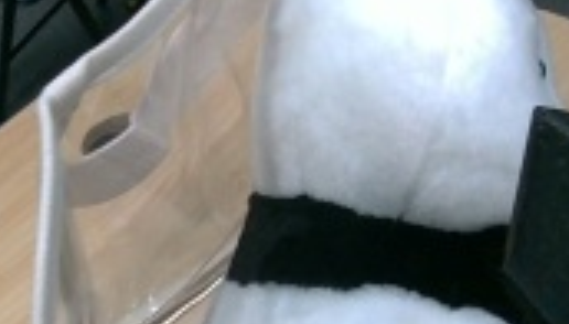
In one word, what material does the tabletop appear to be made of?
Wood
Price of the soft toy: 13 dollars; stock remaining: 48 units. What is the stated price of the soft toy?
The stated price of the soft toy is 13 dollars.
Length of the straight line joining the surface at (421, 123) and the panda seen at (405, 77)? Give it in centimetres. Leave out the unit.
1.3
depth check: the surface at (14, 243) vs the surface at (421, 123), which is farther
surface at (14, 243)
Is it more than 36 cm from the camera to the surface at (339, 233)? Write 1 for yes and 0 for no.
0
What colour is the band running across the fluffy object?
Black
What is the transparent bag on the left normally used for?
Carrying or storing items
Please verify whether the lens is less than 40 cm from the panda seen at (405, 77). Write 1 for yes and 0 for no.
1
